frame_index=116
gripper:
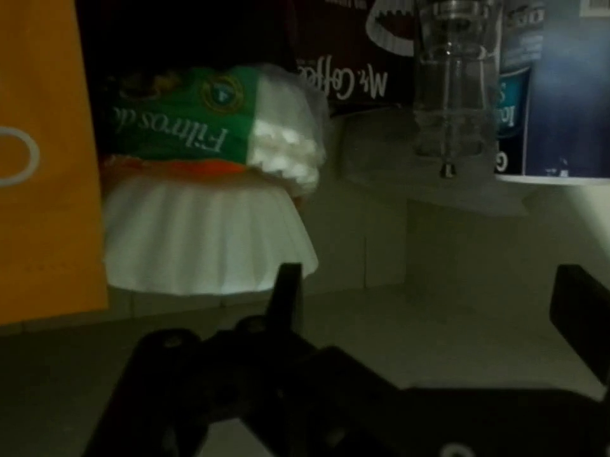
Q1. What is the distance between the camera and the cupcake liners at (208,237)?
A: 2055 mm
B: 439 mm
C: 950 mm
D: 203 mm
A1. D

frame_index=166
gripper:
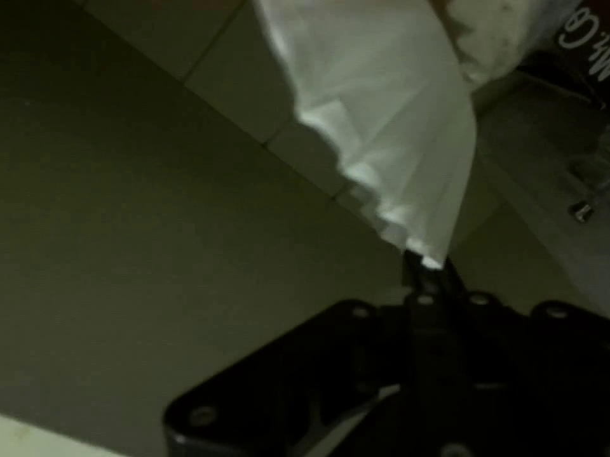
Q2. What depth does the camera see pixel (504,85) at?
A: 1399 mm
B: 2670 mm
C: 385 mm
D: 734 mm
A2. C

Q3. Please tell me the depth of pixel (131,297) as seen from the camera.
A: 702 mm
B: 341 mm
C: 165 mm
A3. C

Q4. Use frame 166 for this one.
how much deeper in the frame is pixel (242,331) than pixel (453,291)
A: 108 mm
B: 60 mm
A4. B

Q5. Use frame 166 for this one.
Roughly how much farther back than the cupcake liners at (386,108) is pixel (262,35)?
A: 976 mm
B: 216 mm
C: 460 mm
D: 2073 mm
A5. B

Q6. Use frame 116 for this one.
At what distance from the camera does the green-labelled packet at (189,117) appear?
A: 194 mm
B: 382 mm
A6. A

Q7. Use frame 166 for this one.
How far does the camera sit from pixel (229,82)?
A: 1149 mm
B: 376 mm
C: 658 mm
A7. B

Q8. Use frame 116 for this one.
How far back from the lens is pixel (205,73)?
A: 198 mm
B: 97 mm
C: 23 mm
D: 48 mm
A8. A

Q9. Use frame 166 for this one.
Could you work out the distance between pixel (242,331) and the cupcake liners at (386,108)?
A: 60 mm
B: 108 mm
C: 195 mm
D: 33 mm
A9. B

